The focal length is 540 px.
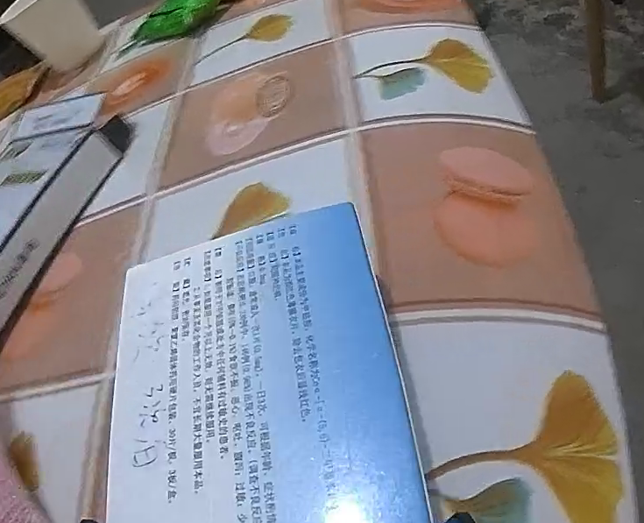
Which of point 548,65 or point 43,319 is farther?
point 548,65

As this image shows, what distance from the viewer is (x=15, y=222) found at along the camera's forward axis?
0.233 m

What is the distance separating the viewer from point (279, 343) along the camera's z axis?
123 millimetres

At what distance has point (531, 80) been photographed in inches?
39.44

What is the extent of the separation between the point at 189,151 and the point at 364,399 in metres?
0.191

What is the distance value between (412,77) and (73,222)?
18.5 centimetres

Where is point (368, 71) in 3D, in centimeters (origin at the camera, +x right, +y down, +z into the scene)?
(2.4, -9.7, 26.0)

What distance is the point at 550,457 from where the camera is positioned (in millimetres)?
130

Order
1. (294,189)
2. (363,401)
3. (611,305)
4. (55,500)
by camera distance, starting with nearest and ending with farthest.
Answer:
(363,401)
(55,500)
(294,189)
(611,305)

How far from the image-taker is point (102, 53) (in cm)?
44.1

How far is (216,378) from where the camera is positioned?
12.0 centimetres

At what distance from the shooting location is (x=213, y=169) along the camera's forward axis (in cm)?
24.6

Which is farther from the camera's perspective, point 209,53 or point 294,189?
point 209,53

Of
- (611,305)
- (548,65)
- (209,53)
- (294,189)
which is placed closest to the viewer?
(294,189)

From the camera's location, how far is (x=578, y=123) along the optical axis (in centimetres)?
89.1

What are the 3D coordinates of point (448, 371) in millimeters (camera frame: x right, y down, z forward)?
(36, 30, 147)

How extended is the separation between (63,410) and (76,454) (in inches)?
0.88

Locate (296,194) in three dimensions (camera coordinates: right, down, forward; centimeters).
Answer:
(-1.0, -2.7, 21.4)

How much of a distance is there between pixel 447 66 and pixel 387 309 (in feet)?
0.496

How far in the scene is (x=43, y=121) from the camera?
30.8cm

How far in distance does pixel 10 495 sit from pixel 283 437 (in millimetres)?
107

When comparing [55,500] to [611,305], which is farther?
[611,305]

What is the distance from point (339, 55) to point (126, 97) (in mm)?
155
